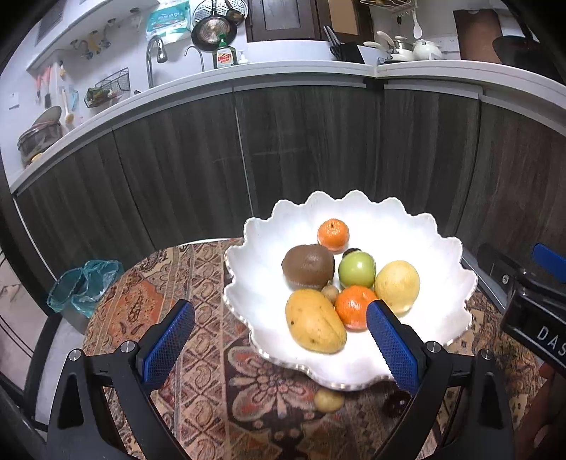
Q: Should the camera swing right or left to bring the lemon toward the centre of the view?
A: right
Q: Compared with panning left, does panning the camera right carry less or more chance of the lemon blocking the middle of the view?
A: more
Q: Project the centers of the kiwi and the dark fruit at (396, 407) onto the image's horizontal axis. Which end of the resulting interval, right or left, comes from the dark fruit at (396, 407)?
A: right
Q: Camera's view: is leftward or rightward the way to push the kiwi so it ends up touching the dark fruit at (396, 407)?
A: rightward
